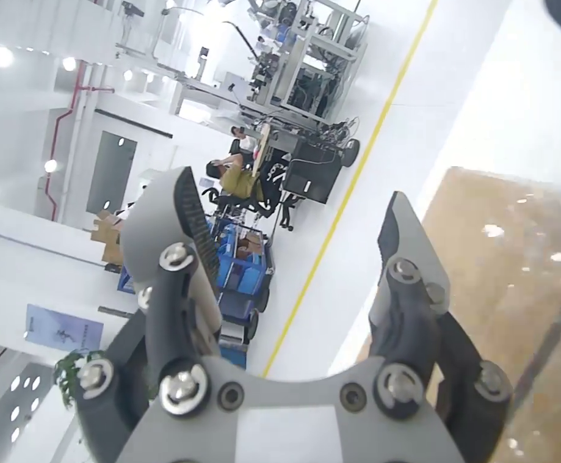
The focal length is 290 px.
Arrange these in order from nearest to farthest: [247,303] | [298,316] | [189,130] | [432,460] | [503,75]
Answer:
[432,460], [503,75], [298,316], [247,303], [189,130]

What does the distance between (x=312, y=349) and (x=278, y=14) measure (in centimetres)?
373.6

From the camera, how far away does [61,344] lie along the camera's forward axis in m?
3.454

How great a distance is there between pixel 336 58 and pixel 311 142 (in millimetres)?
1683

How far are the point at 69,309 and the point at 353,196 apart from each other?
3.305 meters

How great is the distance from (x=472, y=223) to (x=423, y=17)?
96.71 inches

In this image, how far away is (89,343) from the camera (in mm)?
3468

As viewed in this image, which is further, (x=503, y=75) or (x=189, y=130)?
(x=189, y=130)

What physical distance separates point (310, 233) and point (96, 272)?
2.701 m

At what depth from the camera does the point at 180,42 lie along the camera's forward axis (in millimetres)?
4528

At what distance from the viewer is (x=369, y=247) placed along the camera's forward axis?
183.0 centimetres

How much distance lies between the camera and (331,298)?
2.131m

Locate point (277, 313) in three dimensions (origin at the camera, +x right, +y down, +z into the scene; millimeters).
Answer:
(-29, 859, 3207)

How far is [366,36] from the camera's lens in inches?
113.19

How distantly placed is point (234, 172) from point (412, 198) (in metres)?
2.275

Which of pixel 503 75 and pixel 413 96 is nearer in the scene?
pixel 503 75

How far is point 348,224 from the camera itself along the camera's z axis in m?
2.191

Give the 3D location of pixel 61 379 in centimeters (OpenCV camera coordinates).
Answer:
(-221.4, 149.8, 312.7)

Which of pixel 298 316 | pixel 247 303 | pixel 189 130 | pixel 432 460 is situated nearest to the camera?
pixel 432 460

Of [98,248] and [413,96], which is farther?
[98,248]

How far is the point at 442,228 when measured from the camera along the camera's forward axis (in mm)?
196

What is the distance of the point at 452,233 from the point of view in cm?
18.6

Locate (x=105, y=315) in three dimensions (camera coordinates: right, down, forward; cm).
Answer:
(-192.8, 92.4, 341.0)
